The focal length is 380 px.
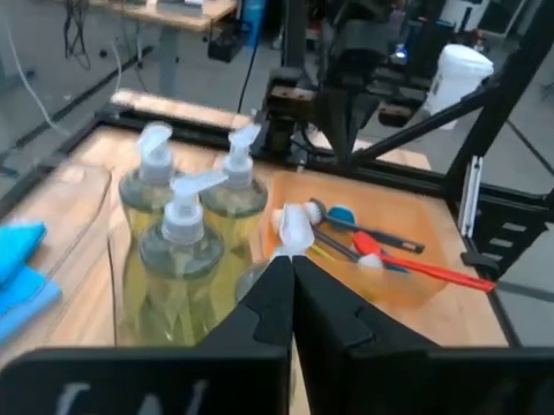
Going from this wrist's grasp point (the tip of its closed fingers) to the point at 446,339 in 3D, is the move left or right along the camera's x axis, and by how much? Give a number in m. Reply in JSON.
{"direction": "right", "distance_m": 0.220}

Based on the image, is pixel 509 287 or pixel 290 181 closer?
pixel 290 181

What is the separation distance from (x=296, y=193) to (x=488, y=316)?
13.64 inches

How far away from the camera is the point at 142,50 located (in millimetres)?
3359

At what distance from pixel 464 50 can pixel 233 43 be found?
2.302 metres

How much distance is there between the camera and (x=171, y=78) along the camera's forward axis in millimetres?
2271

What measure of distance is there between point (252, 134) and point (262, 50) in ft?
13.515

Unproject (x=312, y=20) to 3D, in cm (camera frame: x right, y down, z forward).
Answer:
(5.4, -29.5, 59.0)

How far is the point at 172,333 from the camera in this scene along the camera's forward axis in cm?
30.5

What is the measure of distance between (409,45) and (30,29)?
3.603 metres

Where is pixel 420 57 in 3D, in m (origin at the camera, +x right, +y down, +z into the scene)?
(1.435, -1.511, 3.812)

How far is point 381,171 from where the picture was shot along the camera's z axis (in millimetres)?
797

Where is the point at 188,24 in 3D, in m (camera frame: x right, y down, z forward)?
(-0.416, -0.858, 1.733)

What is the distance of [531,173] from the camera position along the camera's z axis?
2.950m

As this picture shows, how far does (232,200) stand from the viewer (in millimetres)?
314

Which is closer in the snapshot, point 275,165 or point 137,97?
point 275,165

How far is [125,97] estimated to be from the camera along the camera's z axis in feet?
2.840

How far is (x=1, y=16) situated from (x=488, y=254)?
3059mm

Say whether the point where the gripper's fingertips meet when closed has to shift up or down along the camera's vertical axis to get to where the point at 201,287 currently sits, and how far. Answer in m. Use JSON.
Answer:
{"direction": "down", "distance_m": 0.038}

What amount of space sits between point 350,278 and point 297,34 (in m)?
0.432

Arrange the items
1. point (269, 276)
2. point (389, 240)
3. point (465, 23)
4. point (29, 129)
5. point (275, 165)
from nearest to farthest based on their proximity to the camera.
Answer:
point (269, 276) < point (389, 240) < point (275, 165) < point (29, 129) < point (465, 23)

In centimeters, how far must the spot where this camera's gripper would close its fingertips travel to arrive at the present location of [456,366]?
7.6

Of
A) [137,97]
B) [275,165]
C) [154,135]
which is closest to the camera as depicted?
[154,135]

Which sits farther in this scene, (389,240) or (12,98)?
(12,98)

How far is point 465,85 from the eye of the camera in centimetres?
319.1

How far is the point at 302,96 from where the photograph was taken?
450mm

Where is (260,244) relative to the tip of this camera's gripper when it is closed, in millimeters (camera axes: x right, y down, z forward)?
(-31, 37, 457)
